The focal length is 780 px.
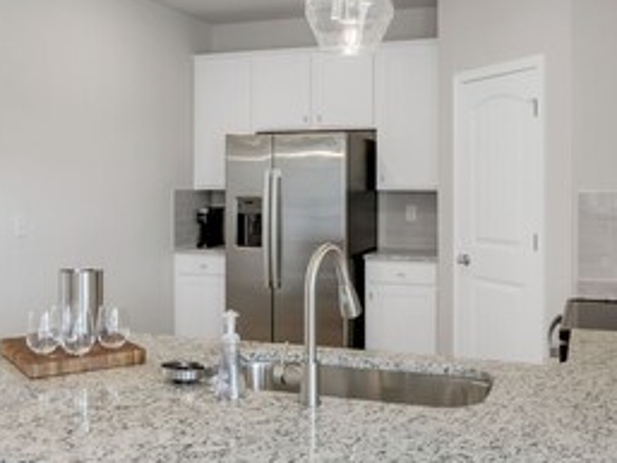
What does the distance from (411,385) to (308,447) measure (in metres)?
0.67

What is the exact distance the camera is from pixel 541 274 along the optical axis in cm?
381

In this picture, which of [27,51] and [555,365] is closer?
[555,365]

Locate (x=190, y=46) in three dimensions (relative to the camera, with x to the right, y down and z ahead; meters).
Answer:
(-0.86, -1.36, 5.68)

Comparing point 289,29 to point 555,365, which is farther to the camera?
point 289,29

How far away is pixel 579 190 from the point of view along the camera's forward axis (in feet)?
12.0

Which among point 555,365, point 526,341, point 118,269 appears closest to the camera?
point 555,365

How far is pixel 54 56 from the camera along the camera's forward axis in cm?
424

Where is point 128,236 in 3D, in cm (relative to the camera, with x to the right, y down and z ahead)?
(-114, 3, 499)

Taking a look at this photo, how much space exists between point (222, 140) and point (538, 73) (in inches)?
99.2

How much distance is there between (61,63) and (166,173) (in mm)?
1275

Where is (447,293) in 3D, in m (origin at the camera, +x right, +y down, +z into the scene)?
(0.81, 0.36, 4.57)

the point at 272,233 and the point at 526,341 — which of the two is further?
the point at 272,233

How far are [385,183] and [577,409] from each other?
3566mm

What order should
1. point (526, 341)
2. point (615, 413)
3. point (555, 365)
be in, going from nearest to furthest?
1. point (615, 413)
2. point (555, 365)
3. point (526, 341)

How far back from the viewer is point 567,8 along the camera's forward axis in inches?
144

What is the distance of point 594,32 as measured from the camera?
3603 mm

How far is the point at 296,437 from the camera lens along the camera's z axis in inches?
57.8

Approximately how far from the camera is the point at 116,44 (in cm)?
479

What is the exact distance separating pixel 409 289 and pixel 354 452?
3565mm

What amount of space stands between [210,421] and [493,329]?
9.56 feet

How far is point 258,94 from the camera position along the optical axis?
549 cm

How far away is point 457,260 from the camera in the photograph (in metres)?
4.45
